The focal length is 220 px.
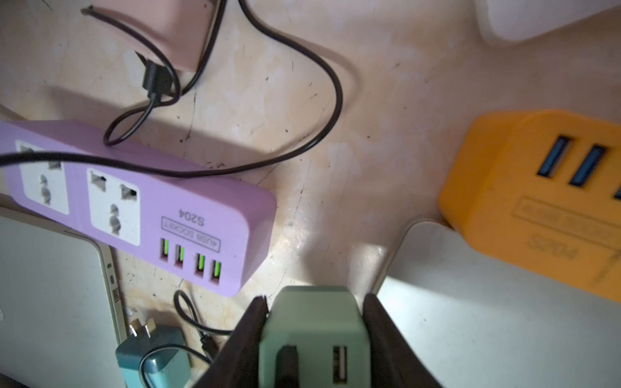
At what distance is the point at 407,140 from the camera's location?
10.5 centimetres

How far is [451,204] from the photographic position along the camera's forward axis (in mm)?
95

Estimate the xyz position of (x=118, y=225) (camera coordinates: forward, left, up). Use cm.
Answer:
(12.5, 11.1, -1.9)

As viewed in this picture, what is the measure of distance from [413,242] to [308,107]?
0.265 feet

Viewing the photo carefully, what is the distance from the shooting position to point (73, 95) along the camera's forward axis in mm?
143

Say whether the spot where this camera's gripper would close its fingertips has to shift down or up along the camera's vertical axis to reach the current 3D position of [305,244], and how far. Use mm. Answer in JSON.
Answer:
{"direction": "up", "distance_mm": 21}

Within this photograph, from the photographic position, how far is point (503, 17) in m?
0.077

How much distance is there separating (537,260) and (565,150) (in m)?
0.036

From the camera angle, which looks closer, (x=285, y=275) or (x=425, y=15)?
(x=425, y=15)

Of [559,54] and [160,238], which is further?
[160,238]

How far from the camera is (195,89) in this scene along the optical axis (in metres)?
0.122

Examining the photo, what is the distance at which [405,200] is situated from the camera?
0.111 metres

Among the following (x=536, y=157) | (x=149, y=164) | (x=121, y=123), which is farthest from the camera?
(x=121, y=123)

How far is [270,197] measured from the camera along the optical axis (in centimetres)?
12.5

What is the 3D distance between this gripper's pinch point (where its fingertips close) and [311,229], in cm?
4.4

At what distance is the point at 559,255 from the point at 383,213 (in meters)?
0.064

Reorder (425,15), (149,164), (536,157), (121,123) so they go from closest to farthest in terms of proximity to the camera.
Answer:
1. (536,157)
2. (425,15)
3. (149,164)
4. (121,123)

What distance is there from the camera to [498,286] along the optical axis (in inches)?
3.89

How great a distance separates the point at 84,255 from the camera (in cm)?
16.4

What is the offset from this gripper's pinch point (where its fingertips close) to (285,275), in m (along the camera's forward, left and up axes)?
(0.045, 0.018, 0.000)

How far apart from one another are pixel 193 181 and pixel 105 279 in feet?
0.436

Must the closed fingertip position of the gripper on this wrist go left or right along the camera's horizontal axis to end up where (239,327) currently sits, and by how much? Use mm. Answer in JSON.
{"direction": "left", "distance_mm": 24}

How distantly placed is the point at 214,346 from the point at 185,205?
0.421ft

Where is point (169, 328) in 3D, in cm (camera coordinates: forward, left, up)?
(17.7, 11.6, -10.4)

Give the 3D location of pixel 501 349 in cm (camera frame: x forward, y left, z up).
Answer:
(10.5, -9.2, -7.2)

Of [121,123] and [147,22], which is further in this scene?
[121,123]
